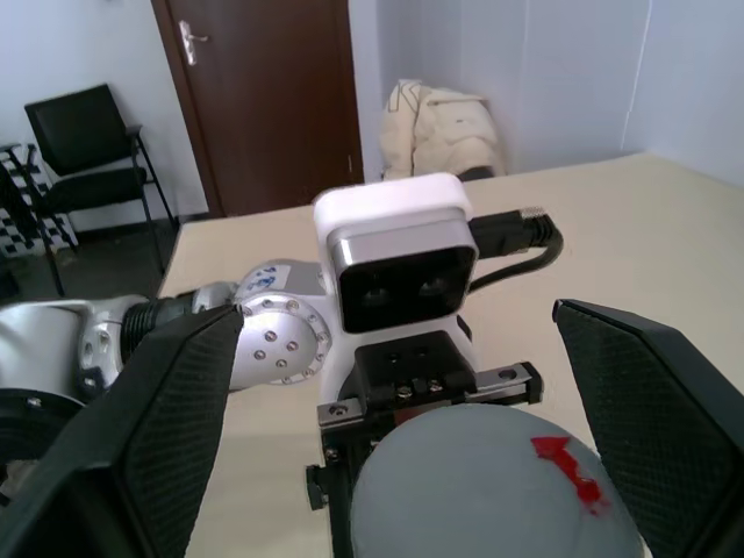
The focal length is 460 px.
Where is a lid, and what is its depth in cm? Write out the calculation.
Position in the image: (489, 477)
Opposite edges: (357, 481), (610, 481)
Size in the image = 610 - 357 = 253 px
True size ≈ 4.7 cm
Distance = focal length * true size / size in the image = 460 * 4.7 / 253 = 8.5 cm
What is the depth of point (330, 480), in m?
0.153
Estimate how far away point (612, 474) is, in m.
0.081
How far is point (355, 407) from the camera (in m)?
0.154
